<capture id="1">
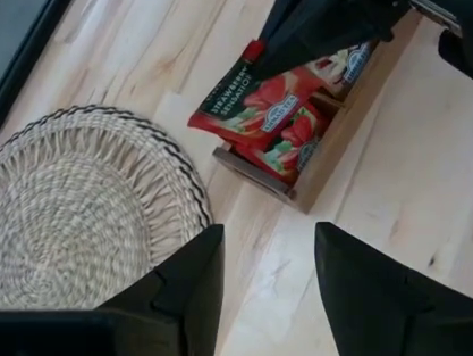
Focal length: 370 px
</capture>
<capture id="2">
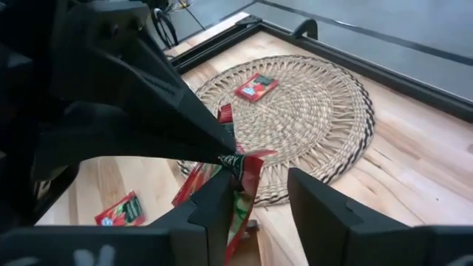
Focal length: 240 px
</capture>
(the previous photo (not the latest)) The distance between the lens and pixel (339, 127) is 26.7 centimeters.
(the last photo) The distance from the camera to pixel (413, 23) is 203.0 centimeters.
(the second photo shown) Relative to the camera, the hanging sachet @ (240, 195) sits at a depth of 9.5 centimeters.
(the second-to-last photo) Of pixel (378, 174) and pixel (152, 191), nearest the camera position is pixel (378, 174).
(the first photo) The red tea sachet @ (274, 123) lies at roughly 26.5 centimeters from the camera.
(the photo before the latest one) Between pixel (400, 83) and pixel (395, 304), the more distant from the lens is pixel (400, 83).
